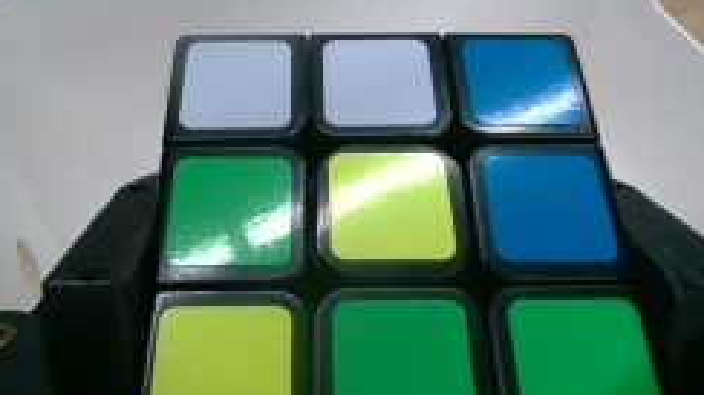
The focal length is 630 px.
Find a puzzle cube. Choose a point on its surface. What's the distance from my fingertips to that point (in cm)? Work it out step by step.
Where the fingertips would meet: pixel (359, 220), depth: about 11.4 cm
Puzzle cube: pixel (393, 249), depth: about 7.8 cm
Forward = object depth - fingertip depth = 7.8 - 11.4 = -3.6 cm
Right of the fingertips: about 0.1 cm
Down from the fingertips: about 0.1 cm
Straight-line distance = sqrt(forward^2 + right^2 + down^2) = sqrt((-3.6)^2 + 0.1^2 + 0.1^2) = 3.6 cm
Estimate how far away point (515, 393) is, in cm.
6.9
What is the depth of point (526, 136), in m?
0.087
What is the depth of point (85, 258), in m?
0.075
